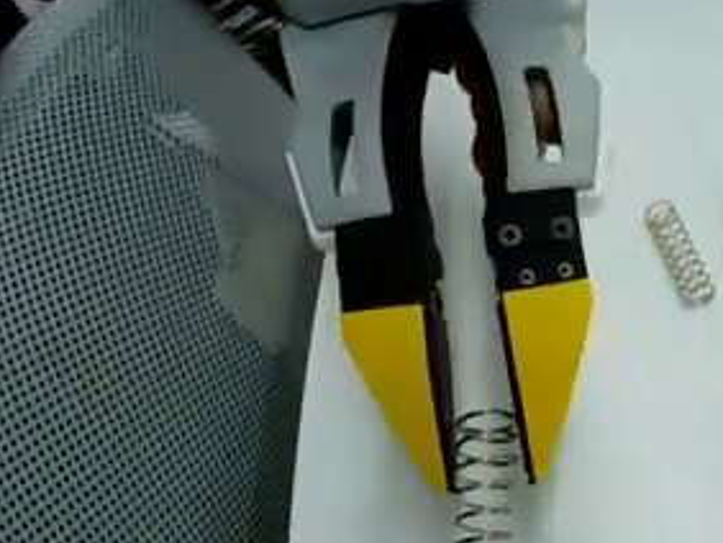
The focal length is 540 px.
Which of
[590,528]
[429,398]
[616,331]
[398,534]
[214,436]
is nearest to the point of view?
[429,398]

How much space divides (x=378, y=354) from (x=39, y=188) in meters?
0.154

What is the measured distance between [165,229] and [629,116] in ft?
0.836

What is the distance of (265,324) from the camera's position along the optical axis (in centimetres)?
27.2

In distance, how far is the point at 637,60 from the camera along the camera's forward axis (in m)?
0.312

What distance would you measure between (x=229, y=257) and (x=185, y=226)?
0.029m

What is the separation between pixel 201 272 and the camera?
0.811 ft

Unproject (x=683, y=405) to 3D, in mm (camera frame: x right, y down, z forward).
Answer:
(123, 51, 178)

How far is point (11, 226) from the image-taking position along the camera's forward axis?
0.571 ft

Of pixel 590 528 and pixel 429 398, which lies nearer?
pixel 429 398

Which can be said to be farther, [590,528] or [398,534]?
[398,534]

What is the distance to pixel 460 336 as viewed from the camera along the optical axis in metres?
0.226

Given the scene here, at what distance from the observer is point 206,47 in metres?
0.260

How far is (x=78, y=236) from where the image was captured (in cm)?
20.1

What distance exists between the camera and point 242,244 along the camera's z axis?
0.890ft

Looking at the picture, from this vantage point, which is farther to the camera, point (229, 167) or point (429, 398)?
point (229, 167)

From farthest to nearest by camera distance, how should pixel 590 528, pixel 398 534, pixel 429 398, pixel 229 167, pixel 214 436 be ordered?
pixel 229 167 > pixel 214 436 > pixel 398 534 > pixel 590 528 > pixel 429 398

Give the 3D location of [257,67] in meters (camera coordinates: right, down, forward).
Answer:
(-0.061, -0.114, 0.288)

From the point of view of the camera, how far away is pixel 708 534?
14.7cm

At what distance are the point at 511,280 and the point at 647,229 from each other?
5.94 inches

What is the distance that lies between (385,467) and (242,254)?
129 mm

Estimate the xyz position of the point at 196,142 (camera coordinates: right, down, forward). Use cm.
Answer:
(-8.3, -6.4, 25.6)

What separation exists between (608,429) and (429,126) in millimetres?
203
